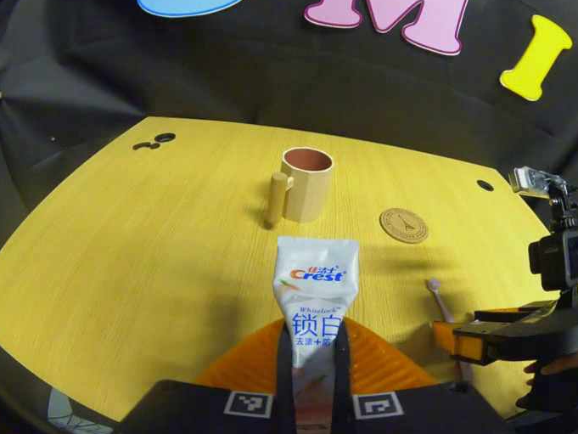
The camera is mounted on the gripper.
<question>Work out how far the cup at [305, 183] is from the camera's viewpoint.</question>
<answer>Depth: 14.9 inches.</answer>
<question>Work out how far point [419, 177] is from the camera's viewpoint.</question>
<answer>Depth: 22.8 inches.</answer>
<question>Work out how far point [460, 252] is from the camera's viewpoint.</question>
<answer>Depth: 15.7 inches.</answer>
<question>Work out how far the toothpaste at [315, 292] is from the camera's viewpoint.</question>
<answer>Depth: 5.2 inches.</answer>
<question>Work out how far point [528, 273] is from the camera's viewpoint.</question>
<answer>Depth: 14.4 inches.</answer>
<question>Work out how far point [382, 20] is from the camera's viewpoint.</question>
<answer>Depth: 15.0 inches.</answer>
